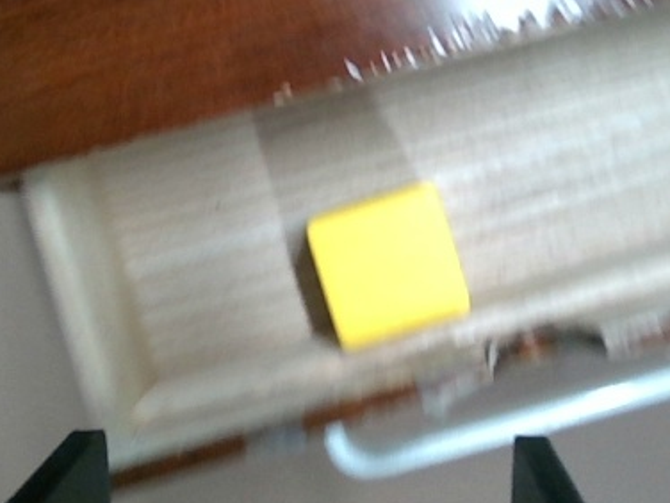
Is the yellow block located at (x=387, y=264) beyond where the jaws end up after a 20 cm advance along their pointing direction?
No.
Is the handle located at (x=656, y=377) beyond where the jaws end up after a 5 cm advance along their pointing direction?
Yes.
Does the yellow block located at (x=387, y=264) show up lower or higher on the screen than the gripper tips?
Higher.
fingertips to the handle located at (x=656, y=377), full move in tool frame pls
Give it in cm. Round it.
Right 13 cm, down 2 cm, forward 10 cm.
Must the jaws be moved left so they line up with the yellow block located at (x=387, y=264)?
No.
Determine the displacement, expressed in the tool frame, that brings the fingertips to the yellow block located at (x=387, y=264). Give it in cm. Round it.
Right 2 cm, up 3 cm, forward 9 cm.
